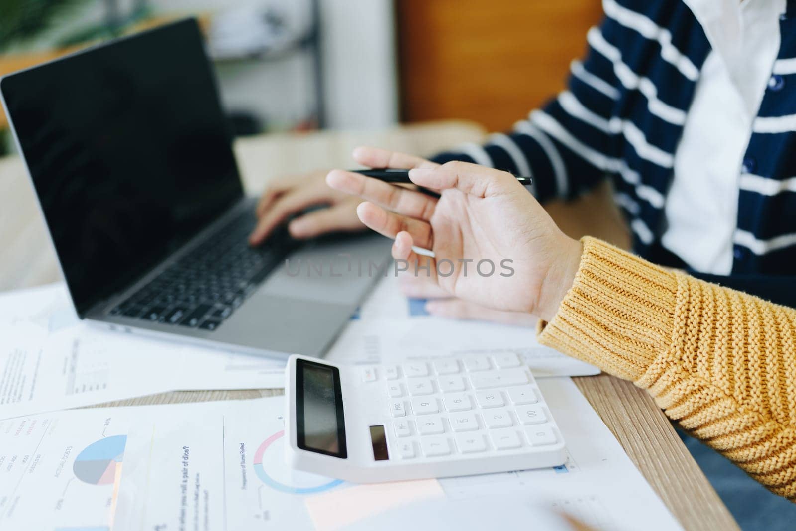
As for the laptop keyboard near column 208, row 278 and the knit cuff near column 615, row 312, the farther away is the laptop keyboard.
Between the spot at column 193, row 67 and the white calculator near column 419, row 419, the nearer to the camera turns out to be the white calculator near column 419, row 419.
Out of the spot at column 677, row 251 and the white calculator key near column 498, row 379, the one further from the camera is the spot at column 677, row 251.
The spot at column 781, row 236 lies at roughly 58.1 cm from the camera.
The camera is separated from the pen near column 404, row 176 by 52.5 cm.
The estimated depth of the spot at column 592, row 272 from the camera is 48.0 cm.
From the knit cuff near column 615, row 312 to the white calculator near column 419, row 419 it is 13.5 cm.
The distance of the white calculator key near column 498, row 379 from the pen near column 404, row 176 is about 14.8 cm.
